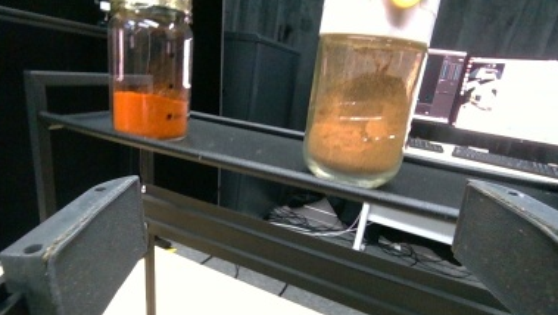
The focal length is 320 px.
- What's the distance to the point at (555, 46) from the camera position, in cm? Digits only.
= 203.8
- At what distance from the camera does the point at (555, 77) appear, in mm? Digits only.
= 1341
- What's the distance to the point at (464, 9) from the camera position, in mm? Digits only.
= 2070
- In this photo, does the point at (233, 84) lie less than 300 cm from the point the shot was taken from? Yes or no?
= yes
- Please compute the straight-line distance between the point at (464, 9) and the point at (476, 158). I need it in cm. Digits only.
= 124.7
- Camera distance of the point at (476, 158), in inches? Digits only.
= 52.5
